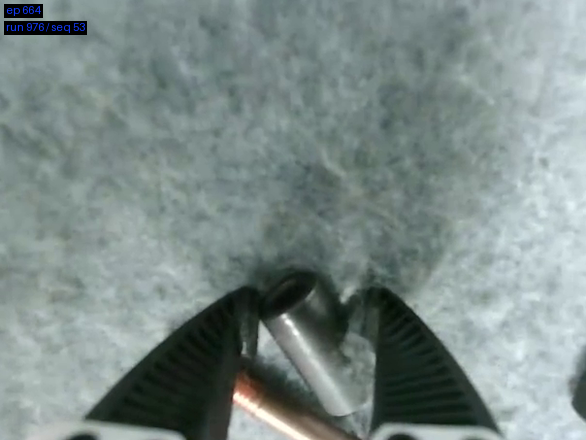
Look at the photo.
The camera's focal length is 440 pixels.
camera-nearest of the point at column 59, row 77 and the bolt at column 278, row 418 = the point at column 59, row 77
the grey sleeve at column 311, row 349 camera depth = 112mm
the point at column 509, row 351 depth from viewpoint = 122mm
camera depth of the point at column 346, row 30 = 91mm
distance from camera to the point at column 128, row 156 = 100mm
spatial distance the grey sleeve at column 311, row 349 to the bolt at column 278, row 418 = 24mm
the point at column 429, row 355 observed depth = 95mm
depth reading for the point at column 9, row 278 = 109mm
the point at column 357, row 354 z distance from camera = 121mm
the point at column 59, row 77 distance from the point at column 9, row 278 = 51mm
